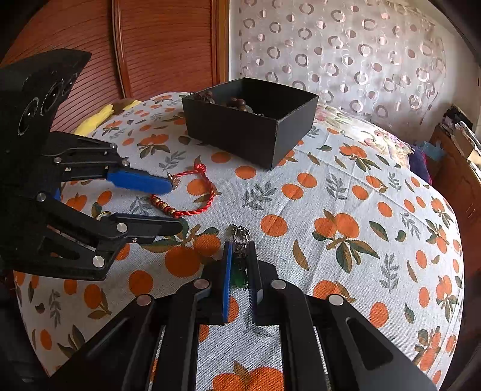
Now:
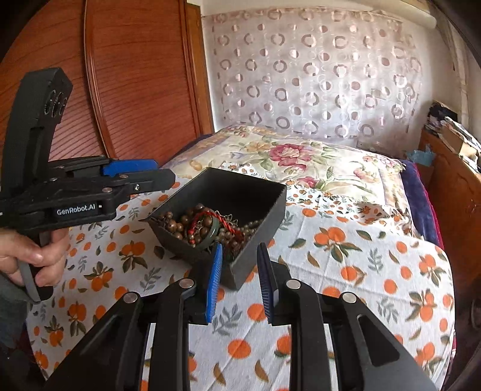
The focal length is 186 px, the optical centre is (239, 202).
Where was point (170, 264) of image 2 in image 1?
[196, 149]
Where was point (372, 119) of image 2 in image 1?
[388, 102]
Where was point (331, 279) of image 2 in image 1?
[358, 180]
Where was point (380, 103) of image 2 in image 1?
[399, 89]
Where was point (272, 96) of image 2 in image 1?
[292, 60]
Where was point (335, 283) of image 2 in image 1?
[362, 184]
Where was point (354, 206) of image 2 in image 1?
hidden
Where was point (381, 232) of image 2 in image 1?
[396, 164]
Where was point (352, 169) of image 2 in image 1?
[363, 137]
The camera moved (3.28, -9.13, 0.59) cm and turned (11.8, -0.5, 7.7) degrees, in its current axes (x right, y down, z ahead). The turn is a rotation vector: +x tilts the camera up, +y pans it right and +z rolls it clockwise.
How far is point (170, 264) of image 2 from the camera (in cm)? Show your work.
Match in image 1: (196, 149)
Lens distortion: too large to triangulate
Estimated depth ≈ 21.4 cm
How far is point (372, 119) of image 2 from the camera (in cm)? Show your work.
Match in image 1: (388, 102)
Lens distortion: too large to triangulate
Estimated depth ≈ 136.4 cm
